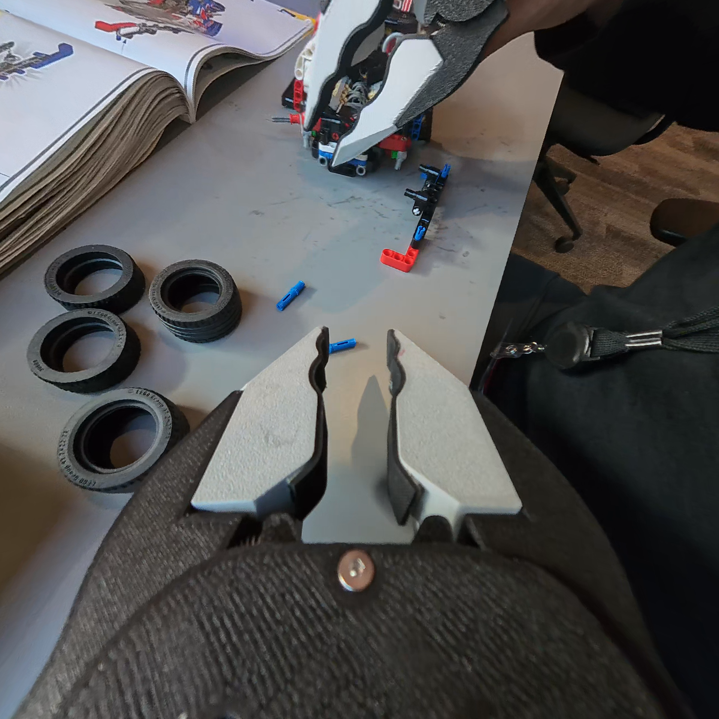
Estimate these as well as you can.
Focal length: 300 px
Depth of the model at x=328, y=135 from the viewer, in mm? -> Approximately 234 mm.
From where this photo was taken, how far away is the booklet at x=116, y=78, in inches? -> Approximately 7.8 in.
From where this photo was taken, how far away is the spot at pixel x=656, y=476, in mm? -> Approximately 144 mm.
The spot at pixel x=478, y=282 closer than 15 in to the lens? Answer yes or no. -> Yes.
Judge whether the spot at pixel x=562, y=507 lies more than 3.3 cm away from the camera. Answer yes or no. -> Yes.
